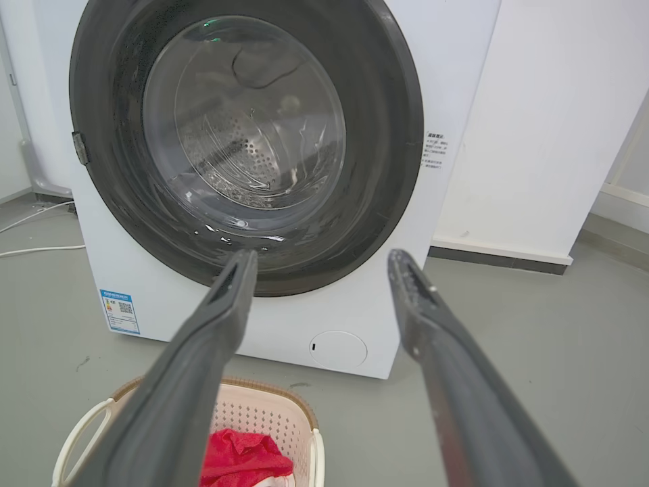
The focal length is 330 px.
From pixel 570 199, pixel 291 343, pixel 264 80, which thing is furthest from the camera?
pixel 570 199

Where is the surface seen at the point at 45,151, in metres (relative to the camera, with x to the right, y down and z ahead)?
(-1.092, -0.361, 1.225)

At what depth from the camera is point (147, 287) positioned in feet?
2.14

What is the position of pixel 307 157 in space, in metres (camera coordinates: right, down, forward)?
(-0.028, -0.137, 0.519)

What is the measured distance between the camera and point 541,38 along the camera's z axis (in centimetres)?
89.0

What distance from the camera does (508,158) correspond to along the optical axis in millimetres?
1057

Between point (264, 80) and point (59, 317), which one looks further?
point (59, 317)

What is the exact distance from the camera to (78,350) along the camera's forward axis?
28.37 inches

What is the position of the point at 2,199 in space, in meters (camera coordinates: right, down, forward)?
(-1.195, -0.161, 1.147)

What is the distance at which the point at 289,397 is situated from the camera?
20.06 inches

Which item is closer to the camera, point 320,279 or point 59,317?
point 320,279

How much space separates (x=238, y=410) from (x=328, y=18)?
58.0 centimetres

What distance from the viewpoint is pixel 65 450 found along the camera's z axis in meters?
0.38

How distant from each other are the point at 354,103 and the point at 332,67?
5.0 centimetres

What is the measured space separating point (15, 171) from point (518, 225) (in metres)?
1.86

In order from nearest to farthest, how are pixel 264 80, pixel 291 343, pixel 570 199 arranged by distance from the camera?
pixel 264 80
pixel 291 343
pixel 570 199

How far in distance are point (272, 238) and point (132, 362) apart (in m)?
0.47

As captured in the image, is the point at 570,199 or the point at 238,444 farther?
the point at 570,199

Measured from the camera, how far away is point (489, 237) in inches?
47.24

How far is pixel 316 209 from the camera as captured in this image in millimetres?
511

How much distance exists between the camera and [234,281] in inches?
3.85

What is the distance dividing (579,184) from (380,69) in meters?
1.04

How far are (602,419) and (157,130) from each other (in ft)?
3.48
